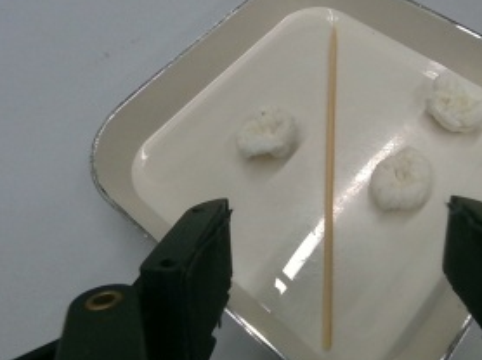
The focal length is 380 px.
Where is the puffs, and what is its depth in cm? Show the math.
Location: (399, 179)
Opposite edges: (371, 178), (432, 178)
Size in the image = 432 − 371 = 61 px
Physical size ≈ 2.3 cm
Distance from the camera = focal length × physical size / size in the image = 380 × 2.3 / 61 = 14.3 cm
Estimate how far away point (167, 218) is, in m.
0.149
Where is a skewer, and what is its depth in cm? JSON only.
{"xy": [330, 184], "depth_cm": 15.2}
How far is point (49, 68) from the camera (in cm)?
18.7
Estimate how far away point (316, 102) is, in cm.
16.8
